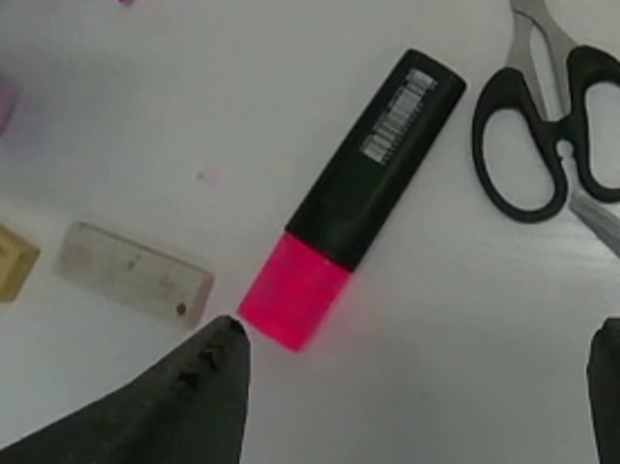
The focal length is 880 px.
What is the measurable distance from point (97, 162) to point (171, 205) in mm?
33

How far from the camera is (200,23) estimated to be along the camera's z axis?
1.050ft

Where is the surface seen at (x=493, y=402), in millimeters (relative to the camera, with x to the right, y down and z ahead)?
(59, 54, 279)

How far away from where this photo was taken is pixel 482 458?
0.915 ft

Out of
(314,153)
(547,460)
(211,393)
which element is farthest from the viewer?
(314,153)

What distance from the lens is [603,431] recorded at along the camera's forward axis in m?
0.13

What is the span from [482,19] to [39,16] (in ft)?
0.55

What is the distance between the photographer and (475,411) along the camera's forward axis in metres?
0.28

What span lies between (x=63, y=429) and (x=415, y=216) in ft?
0.66

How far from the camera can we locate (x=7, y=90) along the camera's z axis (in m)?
0.34

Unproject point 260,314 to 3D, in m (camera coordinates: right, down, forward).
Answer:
(-0.015, 0.027, 0.293)

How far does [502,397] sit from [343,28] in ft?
0.44

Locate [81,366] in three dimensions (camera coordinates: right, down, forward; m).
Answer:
(-0.079, 0.047, 0.326)

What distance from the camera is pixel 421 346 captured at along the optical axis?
28.7 centimetres

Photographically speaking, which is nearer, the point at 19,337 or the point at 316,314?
the point at 316,314

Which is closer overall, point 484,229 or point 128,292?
point 484,229

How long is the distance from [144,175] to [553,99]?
0.479 feet

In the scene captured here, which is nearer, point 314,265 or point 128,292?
point 314,265

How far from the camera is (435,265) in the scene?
288mm

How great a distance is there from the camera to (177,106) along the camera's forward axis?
320mm

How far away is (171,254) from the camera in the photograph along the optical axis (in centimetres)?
31.7

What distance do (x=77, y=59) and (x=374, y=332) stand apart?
149 mm

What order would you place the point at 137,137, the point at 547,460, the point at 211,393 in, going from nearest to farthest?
the point at 211,393 → the point at 547,460 → the point at 137,137
